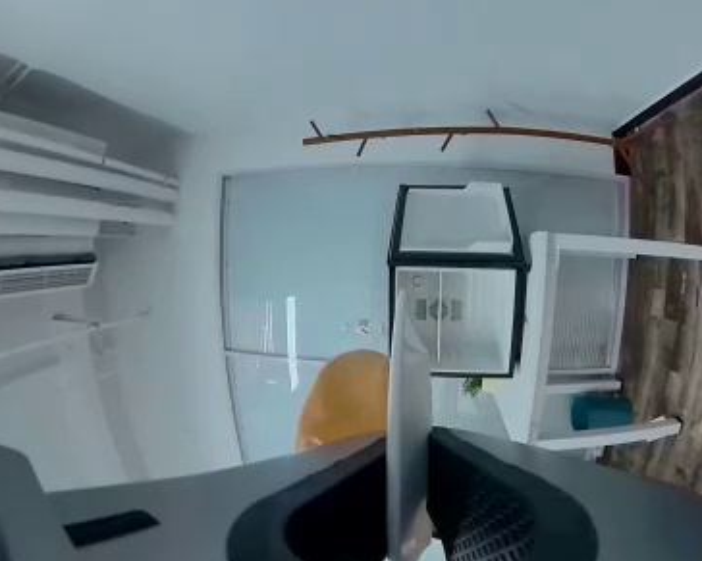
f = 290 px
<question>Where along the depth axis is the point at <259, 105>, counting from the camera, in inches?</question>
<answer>55.2 inches</answer>
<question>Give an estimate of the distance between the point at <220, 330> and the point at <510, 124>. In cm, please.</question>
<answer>204.7 centimeters</answer>
